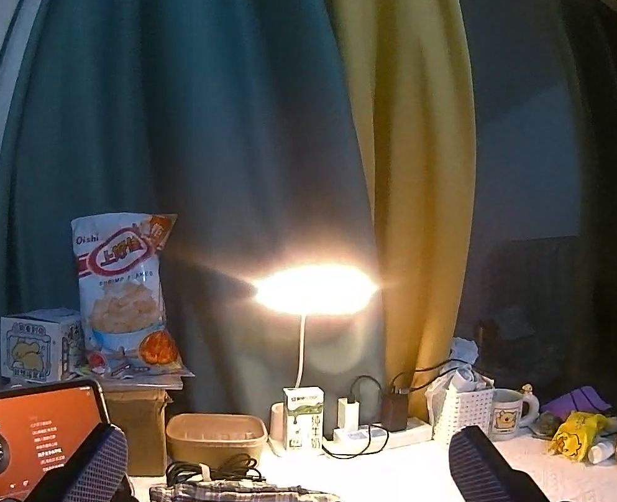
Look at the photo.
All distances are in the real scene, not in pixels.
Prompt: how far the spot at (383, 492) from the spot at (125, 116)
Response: 77.1 cm

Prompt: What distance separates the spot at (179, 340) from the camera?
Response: 64.5 cm

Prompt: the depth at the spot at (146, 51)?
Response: 61.7 cm

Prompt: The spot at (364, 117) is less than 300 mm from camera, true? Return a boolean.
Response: false

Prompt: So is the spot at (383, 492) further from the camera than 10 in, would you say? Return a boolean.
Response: true

